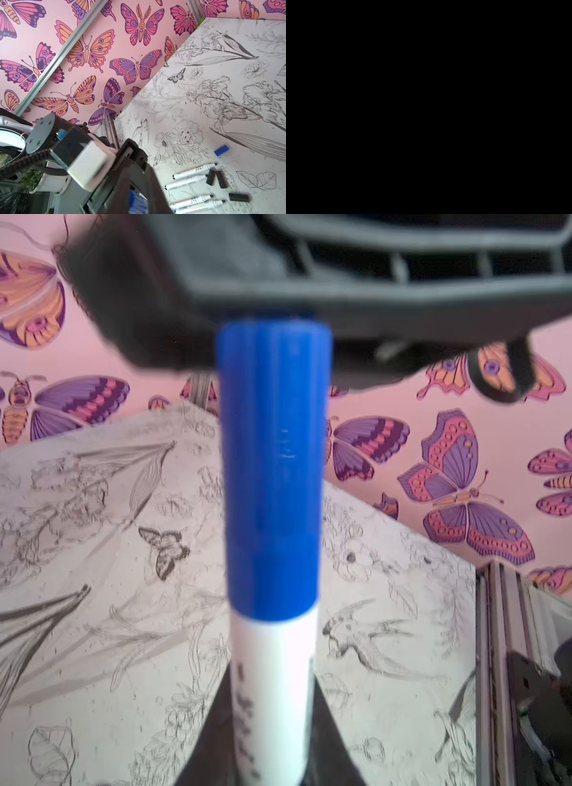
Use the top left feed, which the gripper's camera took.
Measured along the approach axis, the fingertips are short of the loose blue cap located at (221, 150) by 18.2 cm.
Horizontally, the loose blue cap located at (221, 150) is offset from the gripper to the right.
